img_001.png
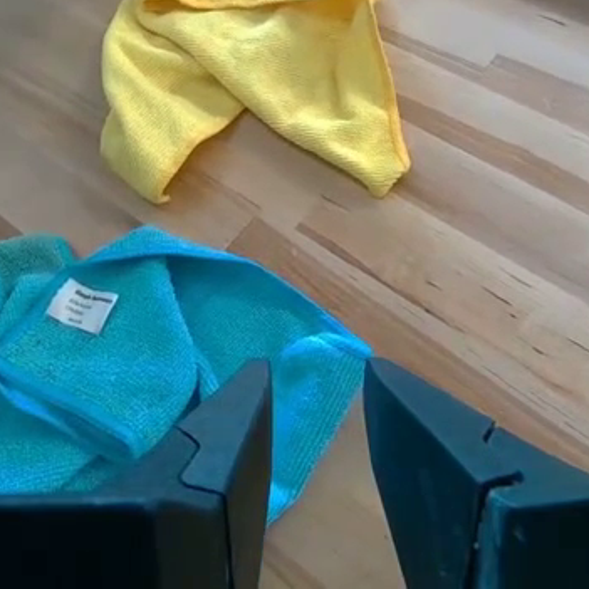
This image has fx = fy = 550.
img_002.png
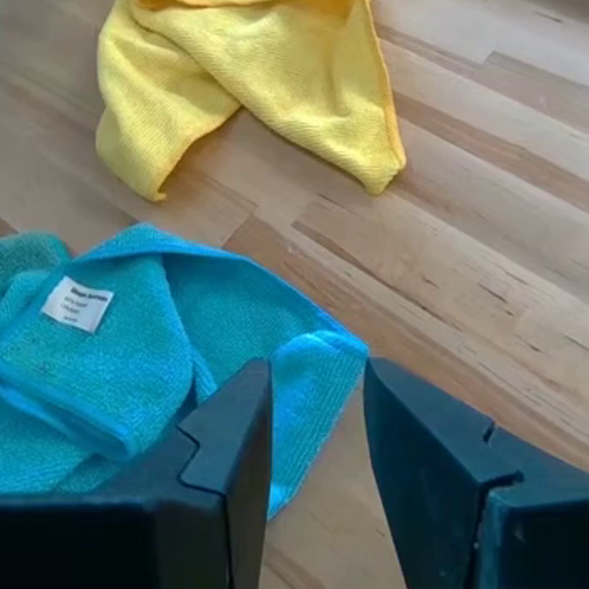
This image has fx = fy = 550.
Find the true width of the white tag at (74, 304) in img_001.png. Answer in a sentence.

From the image, the width of the white tag at (74, 304) in img_001.png is estimated at 0.020 m.

